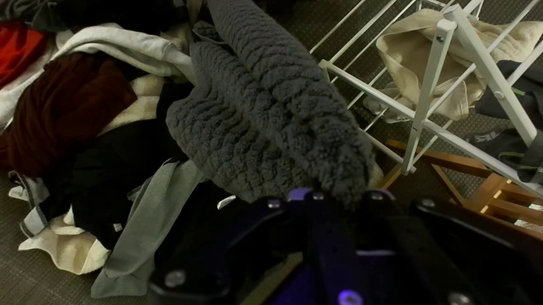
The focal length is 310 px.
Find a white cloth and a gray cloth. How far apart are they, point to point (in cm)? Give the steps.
White cloth: pixel (78, 252), depth ≈ 55.3 cm
Gray cloth: pixel (164, 192), depth ≈ 51.9 cm
Gap across the image ≈ 19.9 cm
Depth gap = 55.3 − 51.9 = 3.4 cm
Distance = √(gap across the image² + depth gap²) = √(19.9² + 3.4²) = 20.2 cm
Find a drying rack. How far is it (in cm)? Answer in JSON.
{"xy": [455, 26], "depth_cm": 36.8}
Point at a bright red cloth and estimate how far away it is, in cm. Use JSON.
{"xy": [23, 42], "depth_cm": 54.9}
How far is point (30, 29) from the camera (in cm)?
53.9
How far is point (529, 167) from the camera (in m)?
0.437
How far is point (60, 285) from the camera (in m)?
0.533
